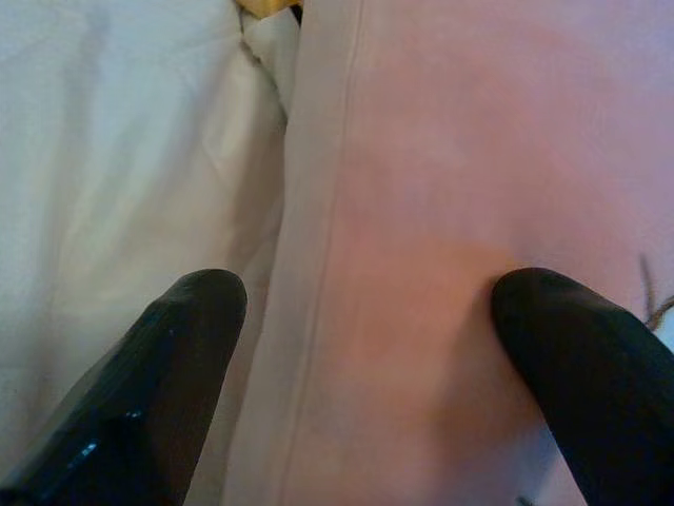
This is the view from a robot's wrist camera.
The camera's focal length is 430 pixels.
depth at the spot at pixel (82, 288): 0.127m.
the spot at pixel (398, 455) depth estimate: 0.087m.
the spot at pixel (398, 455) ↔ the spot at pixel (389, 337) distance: 0.024m.
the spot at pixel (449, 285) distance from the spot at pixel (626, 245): 0.050m.
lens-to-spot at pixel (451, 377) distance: 0.094m.
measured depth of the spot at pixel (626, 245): 0.110m.
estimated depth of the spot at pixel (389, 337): 0.092m.
